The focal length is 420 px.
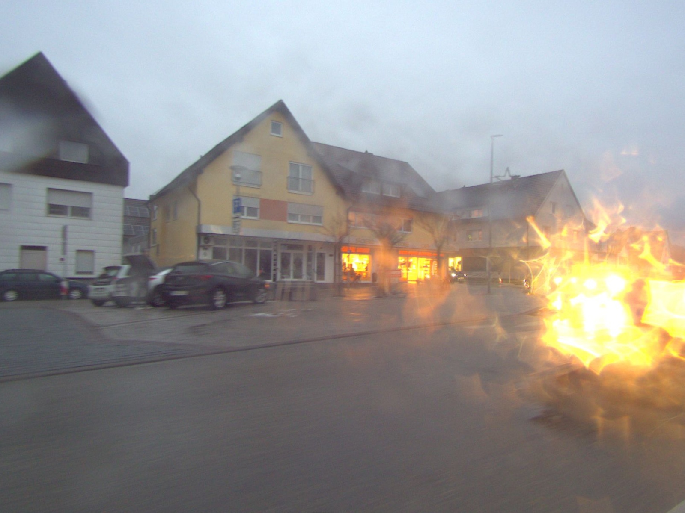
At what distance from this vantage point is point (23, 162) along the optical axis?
2161 centimetres

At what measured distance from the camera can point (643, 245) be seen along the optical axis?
65168mm

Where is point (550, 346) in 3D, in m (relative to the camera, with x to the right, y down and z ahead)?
(3.66, 1.53, 7.59)

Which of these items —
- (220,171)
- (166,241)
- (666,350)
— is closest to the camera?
(666,350)

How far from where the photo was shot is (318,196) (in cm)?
3137

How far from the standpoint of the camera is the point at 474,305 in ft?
45.5

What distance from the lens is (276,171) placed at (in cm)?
2937

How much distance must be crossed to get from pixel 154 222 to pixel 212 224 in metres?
11.3

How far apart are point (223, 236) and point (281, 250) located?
190 inches

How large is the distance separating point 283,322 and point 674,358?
668cm

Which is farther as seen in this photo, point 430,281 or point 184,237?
point 184,237

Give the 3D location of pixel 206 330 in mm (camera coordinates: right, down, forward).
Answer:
(-2558, 1337, 7829)

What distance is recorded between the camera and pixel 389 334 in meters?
8.30

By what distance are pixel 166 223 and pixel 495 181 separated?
23.6 metres

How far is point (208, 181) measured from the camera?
26503 mm

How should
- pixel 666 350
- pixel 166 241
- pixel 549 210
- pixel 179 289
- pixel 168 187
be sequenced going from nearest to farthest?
pixel 666 350
pixel 179 289
pixel 168 187
pixel 166 241
pixel 549 210

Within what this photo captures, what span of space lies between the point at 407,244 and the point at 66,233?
79.1 feet

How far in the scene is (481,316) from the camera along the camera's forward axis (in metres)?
11.5

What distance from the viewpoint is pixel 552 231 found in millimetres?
48433

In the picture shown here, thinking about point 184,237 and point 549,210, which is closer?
point 184,237

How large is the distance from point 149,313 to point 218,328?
3019mm

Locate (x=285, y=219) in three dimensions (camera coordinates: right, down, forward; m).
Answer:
(-4.04, -2.53, 29.76)

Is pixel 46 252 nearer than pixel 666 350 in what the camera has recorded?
No
